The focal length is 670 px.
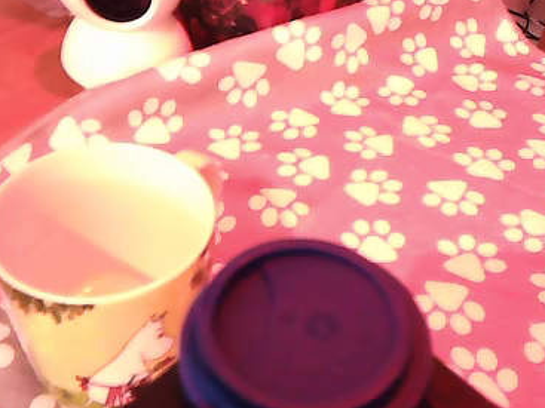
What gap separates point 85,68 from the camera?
418mm

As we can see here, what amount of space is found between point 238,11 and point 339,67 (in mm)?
76

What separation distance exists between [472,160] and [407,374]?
340mm

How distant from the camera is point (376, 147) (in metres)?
0.409

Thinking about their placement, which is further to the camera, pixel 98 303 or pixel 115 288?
pixel 115 288

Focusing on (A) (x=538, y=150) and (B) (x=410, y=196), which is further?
(A) (x=538, y=150)

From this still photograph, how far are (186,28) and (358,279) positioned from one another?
1.379 ft

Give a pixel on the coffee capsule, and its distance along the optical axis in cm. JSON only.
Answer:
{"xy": [305, 343], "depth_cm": 8.5}

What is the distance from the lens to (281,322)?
87mm

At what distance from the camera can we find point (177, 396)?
0.096 metres

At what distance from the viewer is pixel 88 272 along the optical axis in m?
0.304

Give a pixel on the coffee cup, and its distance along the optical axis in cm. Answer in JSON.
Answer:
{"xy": [101, 270], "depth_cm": 30.7}

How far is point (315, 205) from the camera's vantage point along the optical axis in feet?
1.207

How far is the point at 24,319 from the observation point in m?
0.231

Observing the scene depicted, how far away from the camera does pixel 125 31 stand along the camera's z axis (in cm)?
40.6

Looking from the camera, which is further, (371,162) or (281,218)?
(371,162)

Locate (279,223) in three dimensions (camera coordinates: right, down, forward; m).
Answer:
(0.004, 0.010, 0.355)

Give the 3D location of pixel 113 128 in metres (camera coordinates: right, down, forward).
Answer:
(-0.094, -0.045, 0.395)

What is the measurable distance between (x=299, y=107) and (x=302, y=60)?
0.100 feet
